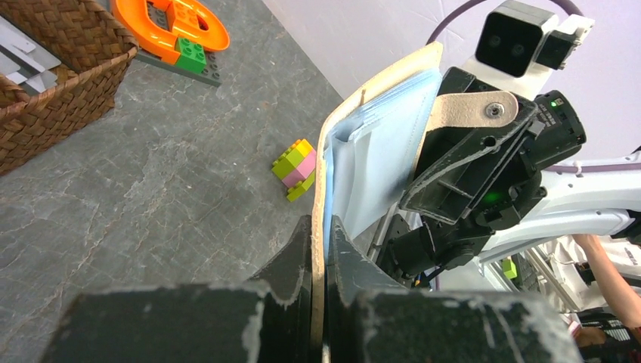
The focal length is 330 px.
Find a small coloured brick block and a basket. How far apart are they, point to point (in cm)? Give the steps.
Small coloured brick block: pixel (192, 62), depth ≈ 38.7 cm
Basket: pixel (72, 26), depth ≈ 27.2 cm
Offset across the image ≈ 5.6 cm
Depth offset = 38.7 - 27.2 = 11.5 cm
Straight-line distance = √(offset across the image² + depth offset²) = √(5.6² + 11.5²) = 12.8 cm
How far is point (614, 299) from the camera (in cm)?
101.1
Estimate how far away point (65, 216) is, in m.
0.238
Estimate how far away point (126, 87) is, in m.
0.332
